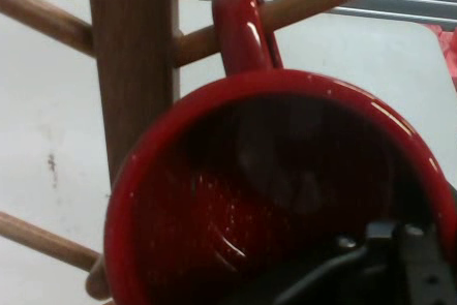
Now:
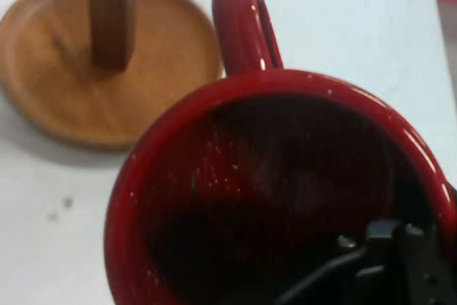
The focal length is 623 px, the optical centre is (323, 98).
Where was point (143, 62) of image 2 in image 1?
out of view
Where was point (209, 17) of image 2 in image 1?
out of view
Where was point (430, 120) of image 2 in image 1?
out of view
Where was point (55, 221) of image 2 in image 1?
out of view
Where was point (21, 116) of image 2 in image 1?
out of view
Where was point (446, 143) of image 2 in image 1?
out of view
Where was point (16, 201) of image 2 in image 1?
out of view
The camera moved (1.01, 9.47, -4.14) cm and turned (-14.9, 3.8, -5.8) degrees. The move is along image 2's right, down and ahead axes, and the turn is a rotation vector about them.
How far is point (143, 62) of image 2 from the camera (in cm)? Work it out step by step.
Same point in image 1: out of view, so can't triangulate
Depth ≈ 43.6 cm
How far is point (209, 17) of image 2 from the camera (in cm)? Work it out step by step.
Same point in image 1: out of view, so can't triangulate
Depth ≈ 46.9 cm
